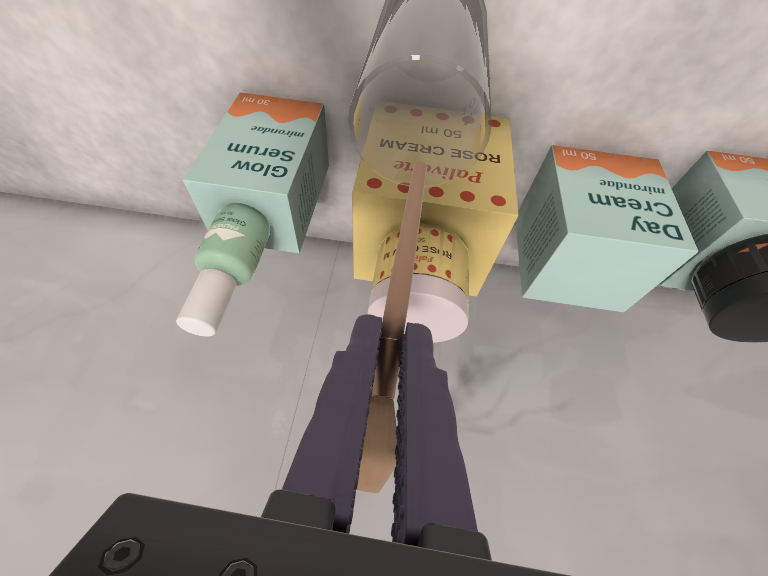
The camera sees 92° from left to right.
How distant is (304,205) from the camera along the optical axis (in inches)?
12.72

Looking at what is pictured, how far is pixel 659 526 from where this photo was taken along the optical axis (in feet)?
1.119

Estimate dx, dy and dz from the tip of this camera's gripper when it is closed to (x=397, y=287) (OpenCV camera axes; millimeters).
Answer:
(3, -22, 4)

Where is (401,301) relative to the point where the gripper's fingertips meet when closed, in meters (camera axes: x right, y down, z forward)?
(0.005, -0.016, 0.002)

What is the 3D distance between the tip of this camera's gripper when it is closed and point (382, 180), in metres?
0.146

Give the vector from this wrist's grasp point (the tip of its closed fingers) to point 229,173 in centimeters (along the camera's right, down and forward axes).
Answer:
(-12.1, -10.9, 11.4)

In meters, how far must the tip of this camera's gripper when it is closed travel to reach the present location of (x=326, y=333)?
0.271

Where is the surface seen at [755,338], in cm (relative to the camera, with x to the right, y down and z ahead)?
(32.4, 4.4, 32.2)

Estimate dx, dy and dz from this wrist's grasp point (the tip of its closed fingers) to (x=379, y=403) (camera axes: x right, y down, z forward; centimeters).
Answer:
(-0.5, 2.6, -1.3)

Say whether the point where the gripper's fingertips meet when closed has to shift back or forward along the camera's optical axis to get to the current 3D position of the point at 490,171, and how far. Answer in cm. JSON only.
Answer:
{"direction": "forward", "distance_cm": 11.9}

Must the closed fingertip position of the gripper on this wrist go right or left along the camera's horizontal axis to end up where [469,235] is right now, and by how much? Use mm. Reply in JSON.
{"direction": "right", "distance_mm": 63}

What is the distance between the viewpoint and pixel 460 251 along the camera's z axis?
27.5 centimetres

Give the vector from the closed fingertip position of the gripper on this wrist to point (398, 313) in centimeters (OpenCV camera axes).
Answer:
(0.3, -1.0, 0.0)

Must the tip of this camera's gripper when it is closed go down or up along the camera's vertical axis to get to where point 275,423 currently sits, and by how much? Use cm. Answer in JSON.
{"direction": "down", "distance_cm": 11.4}

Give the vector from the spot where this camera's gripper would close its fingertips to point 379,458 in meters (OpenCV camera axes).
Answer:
(-0.005, 0.044, -0.023)

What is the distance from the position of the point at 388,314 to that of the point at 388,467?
62 mm

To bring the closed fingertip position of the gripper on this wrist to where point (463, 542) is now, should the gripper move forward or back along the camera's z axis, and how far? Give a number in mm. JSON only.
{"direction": "back", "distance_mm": 100}

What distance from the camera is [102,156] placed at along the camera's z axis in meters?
0.431

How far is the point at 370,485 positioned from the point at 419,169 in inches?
6.00
